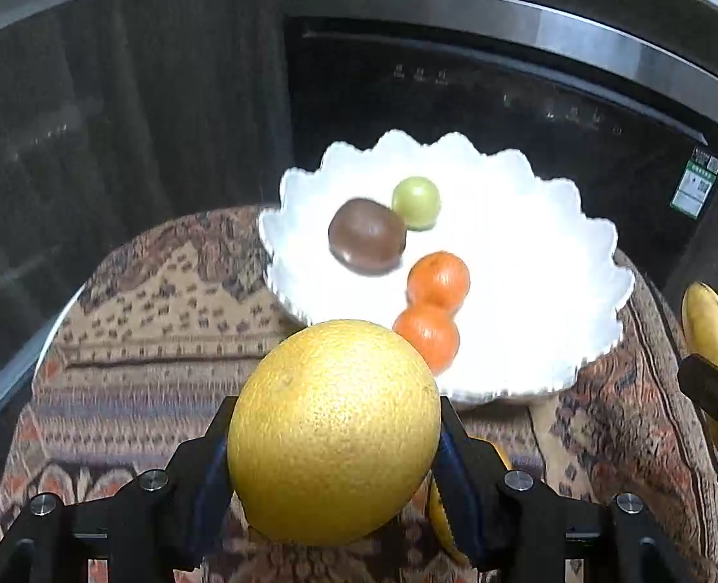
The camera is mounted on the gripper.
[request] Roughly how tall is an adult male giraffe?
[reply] About 5 to 5.5 metres
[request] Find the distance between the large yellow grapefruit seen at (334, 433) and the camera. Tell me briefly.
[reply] Close to 0.078 metres.
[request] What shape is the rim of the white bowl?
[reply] Scalloped, with wavy edges
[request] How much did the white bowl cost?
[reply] Can't tell from the photo
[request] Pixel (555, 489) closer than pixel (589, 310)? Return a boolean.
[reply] True
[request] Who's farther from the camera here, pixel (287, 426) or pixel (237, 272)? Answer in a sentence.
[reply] It's pixel (237, 272).
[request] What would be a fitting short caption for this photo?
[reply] Gripper holding a fruit near a bowl
